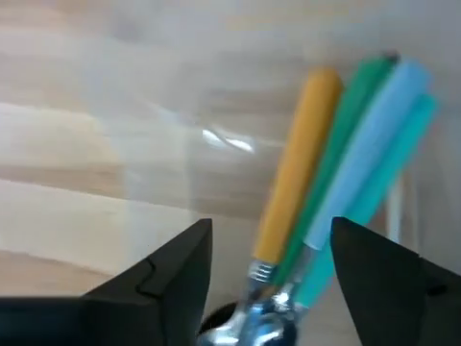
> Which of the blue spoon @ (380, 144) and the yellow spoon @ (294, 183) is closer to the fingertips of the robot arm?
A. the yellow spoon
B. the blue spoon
A
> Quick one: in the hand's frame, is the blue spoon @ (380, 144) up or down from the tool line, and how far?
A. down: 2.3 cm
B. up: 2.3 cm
B
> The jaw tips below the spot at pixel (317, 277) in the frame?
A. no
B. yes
A
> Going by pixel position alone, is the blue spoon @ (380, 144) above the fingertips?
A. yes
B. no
A
